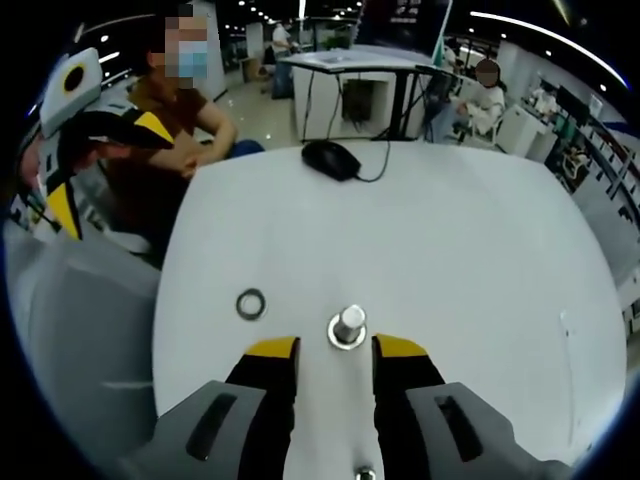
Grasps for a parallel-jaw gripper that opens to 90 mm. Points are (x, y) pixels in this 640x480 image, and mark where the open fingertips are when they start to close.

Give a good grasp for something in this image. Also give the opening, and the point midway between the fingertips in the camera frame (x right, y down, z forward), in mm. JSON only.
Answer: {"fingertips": [[326, 317], [371, 334]], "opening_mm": 40, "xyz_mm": [17, 66, 162]}

